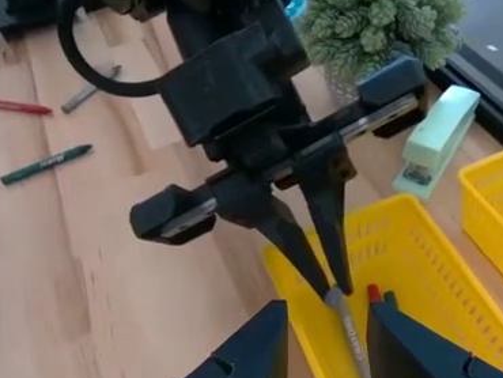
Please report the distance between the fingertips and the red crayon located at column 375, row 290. 22.0 centimetres
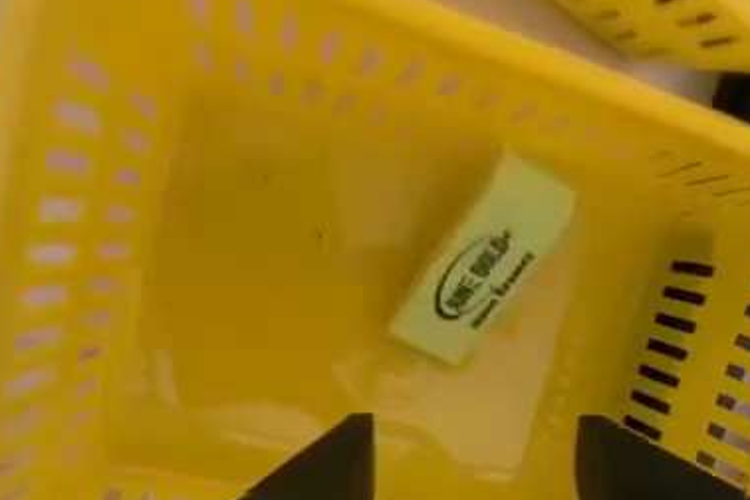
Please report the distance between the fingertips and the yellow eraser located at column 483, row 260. 4.8 centimetres
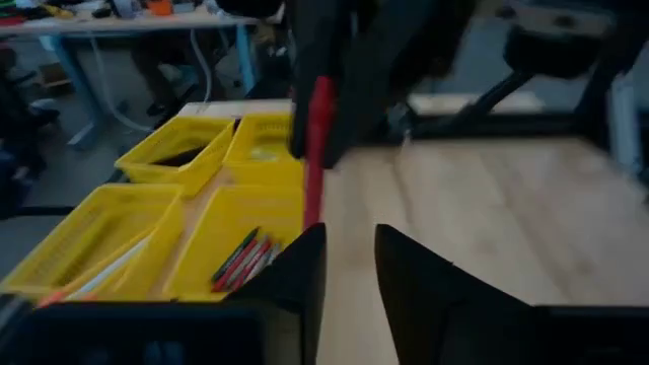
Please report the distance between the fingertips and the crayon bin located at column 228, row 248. 30.8 centimetres
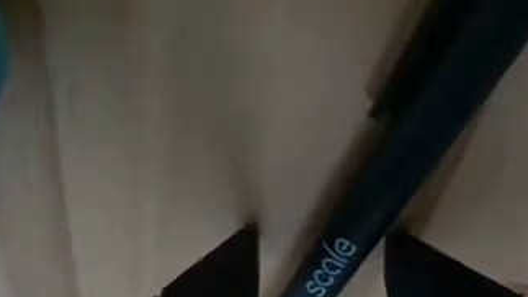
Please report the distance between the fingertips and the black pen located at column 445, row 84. 4.8 centimetres
